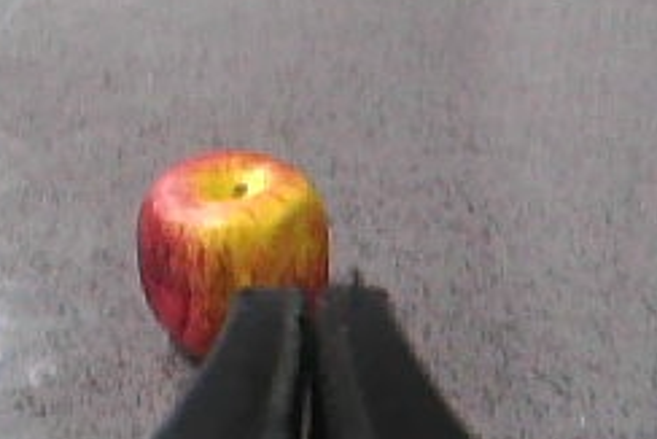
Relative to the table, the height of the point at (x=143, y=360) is 0.0 cm.
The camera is 30.1 cm above the table.
